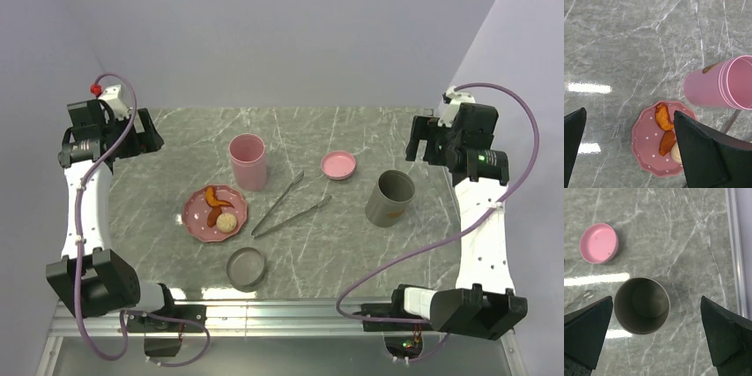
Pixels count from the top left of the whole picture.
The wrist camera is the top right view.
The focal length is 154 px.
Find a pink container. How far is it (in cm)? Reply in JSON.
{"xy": [722, 83], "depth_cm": 29.4}
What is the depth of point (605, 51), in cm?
38.7
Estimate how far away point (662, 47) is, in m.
0.422
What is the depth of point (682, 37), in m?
0.436
